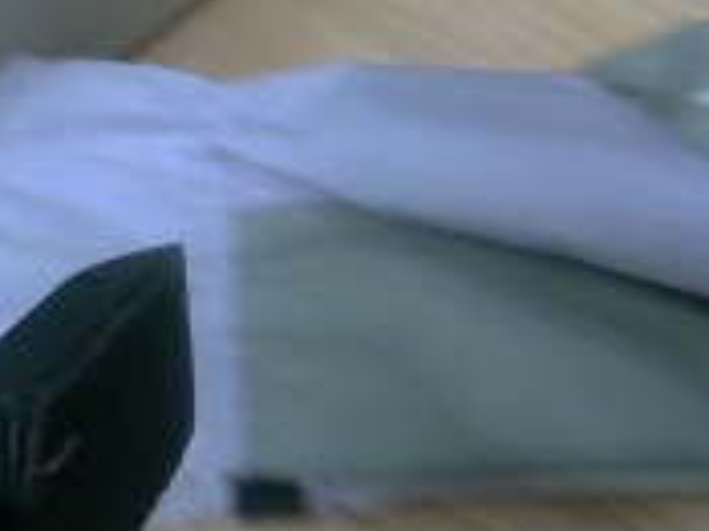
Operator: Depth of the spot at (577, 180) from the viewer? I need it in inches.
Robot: 6.3
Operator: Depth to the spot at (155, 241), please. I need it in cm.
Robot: 18.8
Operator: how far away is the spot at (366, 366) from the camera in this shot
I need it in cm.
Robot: 17.3
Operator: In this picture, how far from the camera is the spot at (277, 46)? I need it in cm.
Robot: 25.0
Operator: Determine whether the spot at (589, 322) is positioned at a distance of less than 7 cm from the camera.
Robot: no
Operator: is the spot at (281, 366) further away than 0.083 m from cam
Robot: yes
